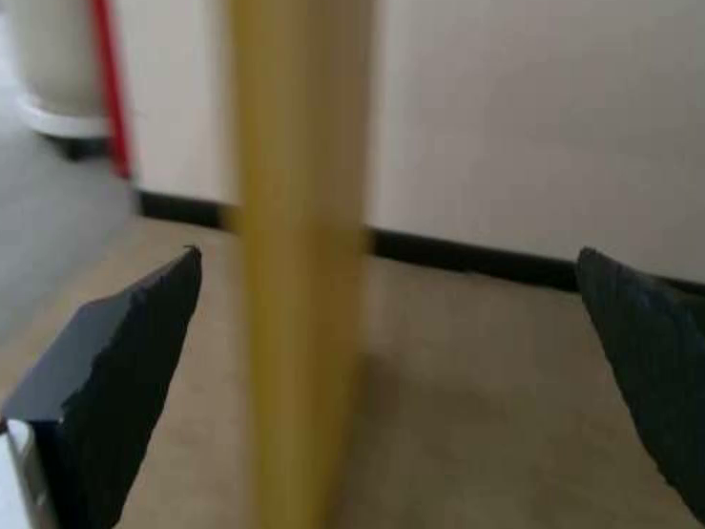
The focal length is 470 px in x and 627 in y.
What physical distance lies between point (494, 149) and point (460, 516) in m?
0.534

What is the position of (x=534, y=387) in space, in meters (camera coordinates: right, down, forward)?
(0.306, 0.154, 0.770)

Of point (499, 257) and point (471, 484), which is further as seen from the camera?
point (499, 257)

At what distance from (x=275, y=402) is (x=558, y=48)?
2.366 feet

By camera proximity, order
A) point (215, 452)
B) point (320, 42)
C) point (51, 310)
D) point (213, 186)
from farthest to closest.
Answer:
point (213, 186) → point (51, 310) → point (215, 452) → point (320, 42)

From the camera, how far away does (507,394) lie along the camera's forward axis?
2.483ft

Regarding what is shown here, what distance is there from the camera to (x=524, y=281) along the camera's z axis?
39.04 inches

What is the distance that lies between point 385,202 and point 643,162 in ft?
1.623

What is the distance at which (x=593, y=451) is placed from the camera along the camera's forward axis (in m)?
0.682

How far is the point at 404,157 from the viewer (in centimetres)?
95.1

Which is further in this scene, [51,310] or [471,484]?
[51,310]

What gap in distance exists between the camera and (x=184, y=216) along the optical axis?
3.536ft

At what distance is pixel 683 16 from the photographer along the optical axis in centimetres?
76.2

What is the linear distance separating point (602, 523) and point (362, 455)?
0.322 meters

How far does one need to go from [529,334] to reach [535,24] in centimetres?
42.1

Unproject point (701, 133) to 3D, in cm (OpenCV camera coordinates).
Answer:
(62.7, -17.7, 81.9)

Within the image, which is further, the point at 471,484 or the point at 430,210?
the point at 430,210

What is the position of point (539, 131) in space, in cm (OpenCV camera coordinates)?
(35.6, -19.0, 87.7)

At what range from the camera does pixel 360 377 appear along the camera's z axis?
76.0 centimetres

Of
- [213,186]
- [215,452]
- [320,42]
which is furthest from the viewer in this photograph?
[213,186]

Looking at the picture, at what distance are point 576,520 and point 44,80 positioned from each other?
1.446 meters

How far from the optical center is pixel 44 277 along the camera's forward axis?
88.9 centimetres

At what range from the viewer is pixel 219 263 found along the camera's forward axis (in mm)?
951
